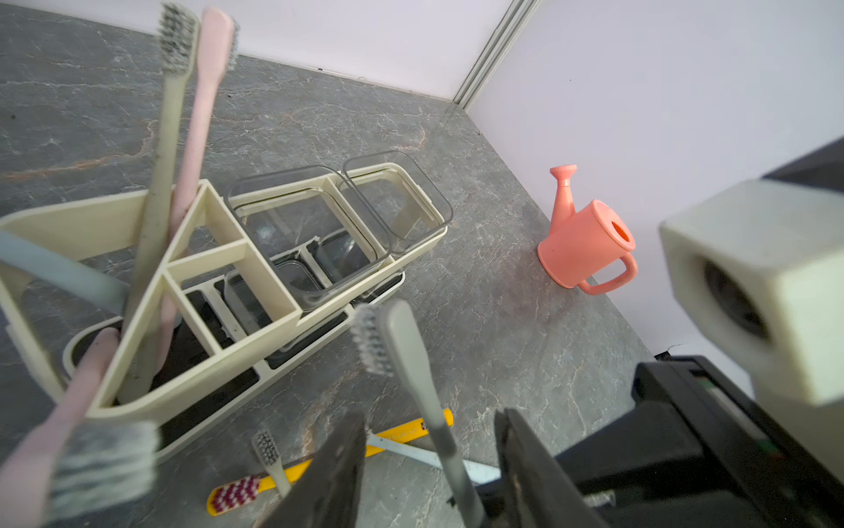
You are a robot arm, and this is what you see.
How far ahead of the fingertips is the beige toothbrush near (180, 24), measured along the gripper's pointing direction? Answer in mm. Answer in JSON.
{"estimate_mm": 65}
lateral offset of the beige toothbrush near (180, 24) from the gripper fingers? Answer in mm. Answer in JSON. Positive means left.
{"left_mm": 86}
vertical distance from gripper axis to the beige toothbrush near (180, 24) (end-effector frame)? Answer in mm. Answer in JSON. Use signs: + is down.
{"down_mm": -110}
